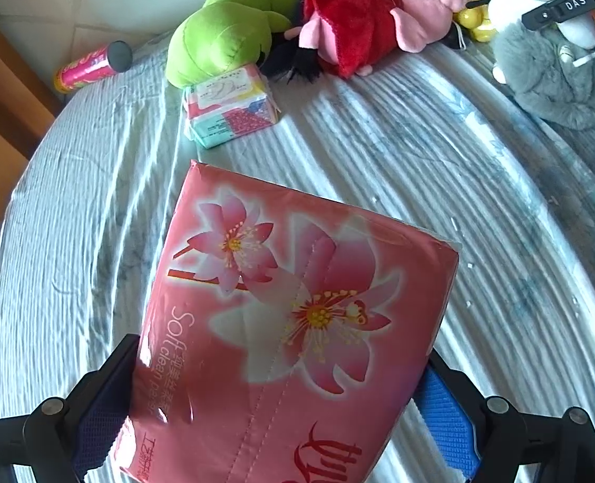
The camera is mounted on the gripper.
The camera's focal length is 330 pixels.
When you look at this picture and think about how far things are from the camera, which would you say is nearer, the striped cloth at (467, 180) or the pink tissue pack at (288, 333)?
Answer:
The pink tissue pack.
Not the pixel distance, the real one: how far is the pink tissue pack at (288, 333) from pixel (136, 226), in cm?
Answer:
About 26.7cm.
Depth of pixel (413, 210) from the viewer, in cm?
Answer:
About 23.9cm.
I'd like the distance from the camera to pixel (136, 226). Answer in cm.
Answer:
About 29.6cm.
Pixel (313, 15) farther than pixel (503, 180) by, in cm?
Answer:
About 4.9cm.
